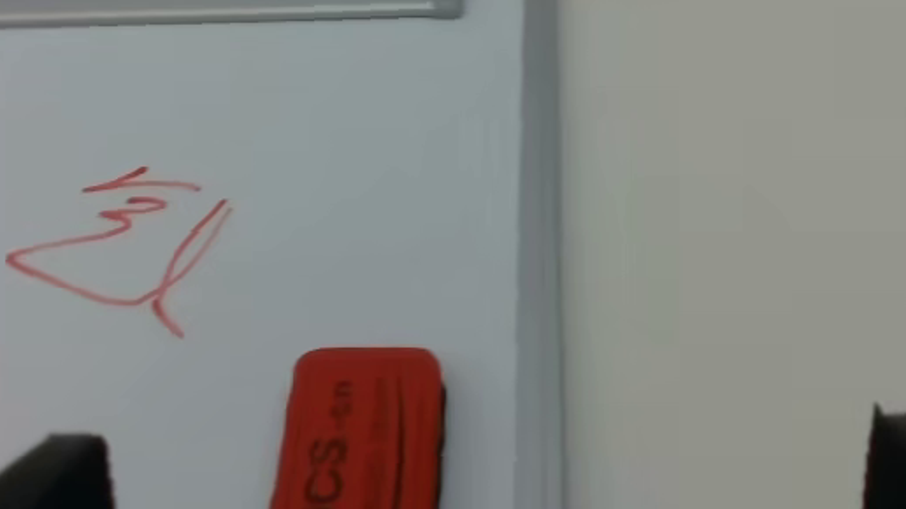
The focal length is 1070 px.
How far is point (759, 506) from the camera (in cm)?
38.5
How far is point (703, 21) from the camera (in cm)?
55.8
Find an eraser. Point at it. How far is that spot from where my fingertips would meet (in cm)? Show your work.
Where the fingertips would meet: at (481, 473), depth ≈ 12.0 cm
Eraser: at (352, 487), depth ≈ 37.5 cm
Forward = object depth - fingertip depth = 37.5 - 12.0 = 25.5 cm
Right of the fingertips ≈ -4.0 cm
Down from the fingertips ≈ 6.8 cm
Straight-line distance = √(forward² + right² + down²) = √(25.5² + (-4.0)² + 6.8²) = 26.7 cm
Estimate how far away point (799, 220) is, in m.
0.467
